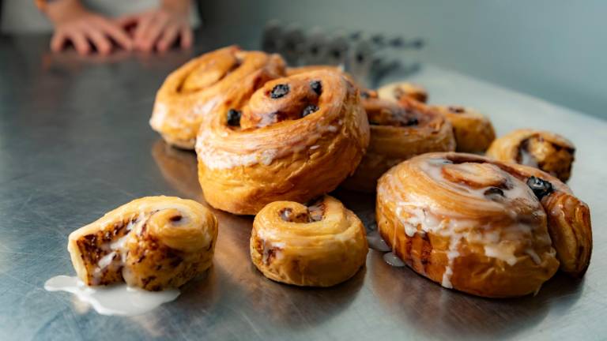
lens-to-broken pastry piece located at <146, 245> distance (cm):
48.1
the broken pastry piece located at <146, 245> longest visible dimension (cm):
7.8
